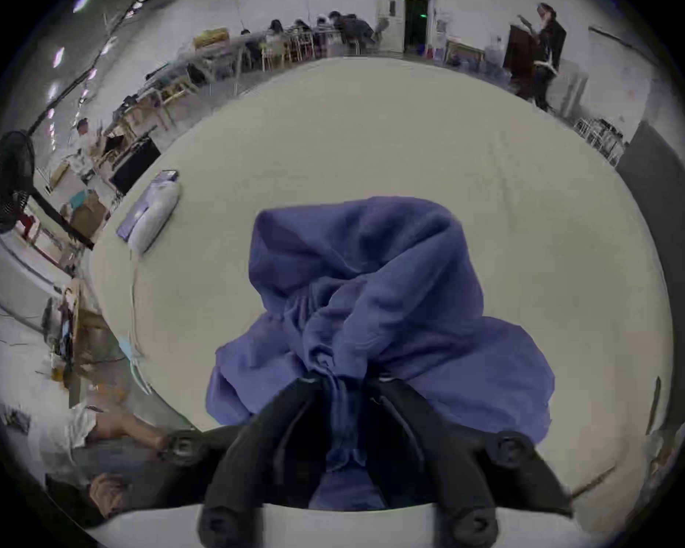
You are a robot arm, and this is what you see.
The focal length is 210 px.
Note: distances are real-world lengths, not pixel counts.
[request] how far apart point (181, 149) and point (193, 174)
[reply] Around 20.7 cm.
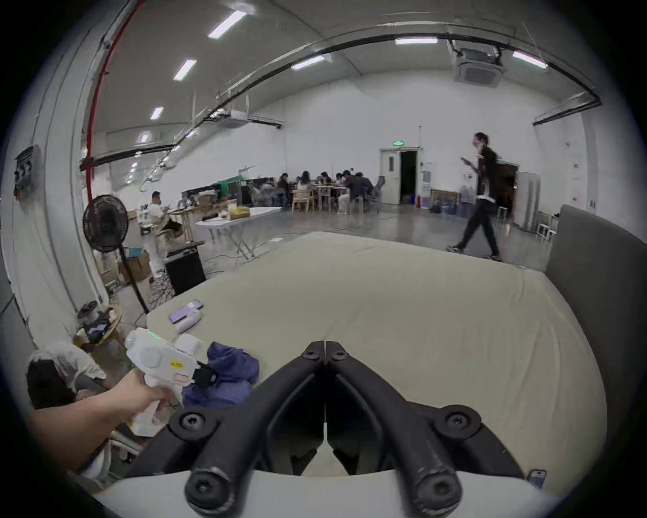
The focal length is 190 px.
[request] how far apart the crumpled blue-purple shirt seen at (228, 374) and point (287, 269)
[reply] Around 67.8 cm.
